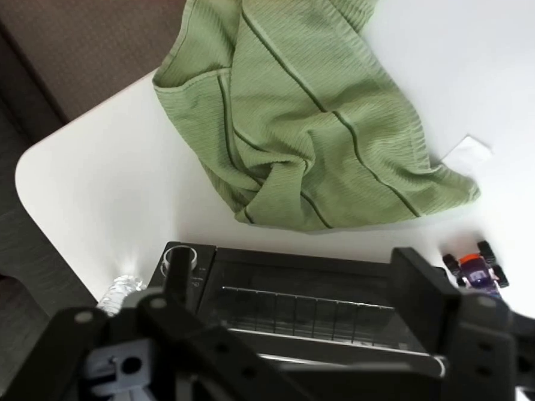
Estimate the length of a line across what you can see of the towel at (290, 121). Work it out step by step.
Actual size: about 22.3 cm
Opposite edges: (205, 170), (383, 70)
Size in the image = sqrt((383 - 205)^2 + (170 - 70)^2) = 204 px
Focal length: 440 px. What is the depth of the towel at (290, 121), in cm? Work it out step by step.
Depth = focal length * actual size / size in the image = 440 * 22.3 / 204 = 48.1 cm
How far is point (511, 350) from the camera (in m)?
0.092
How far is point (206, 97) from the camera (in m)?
0.505
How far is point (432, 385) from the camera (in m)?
0.091
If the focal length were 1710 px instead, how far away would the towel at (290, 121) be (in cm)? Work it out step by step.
Depth = focal length * actual size / size in the image = 1710 * 22.3 / 204 = 186.9 cm
